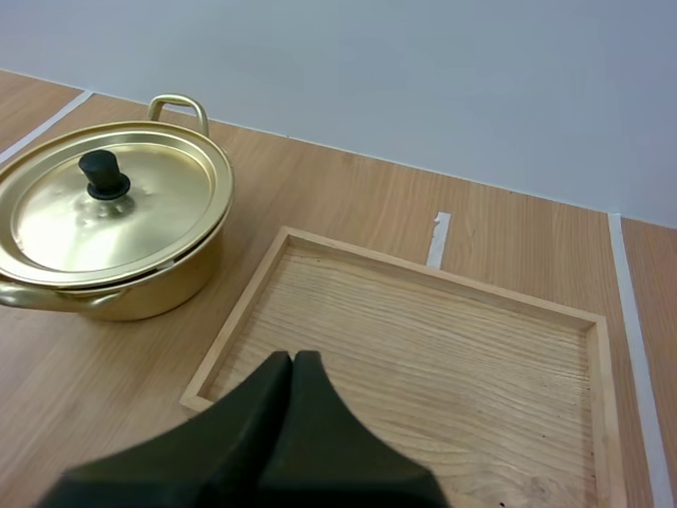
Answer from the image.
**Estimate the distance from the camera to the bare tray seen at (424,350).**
Estimated at 29.7 cm.

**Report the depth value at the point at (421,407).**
Estimated at 27.0 cm.

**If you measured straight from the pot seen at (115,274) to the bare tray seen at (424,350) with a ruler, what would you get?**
Best guess: 21.0 cm.

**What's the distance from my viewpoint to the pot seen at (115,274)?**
It's 24.3 cm away.

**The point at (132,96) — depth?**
Estimated at 49.3 cm.

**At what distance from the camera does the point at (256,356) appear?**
That's 28.8 cm.

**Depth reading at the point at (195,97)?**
The depth is 46.5 cm.

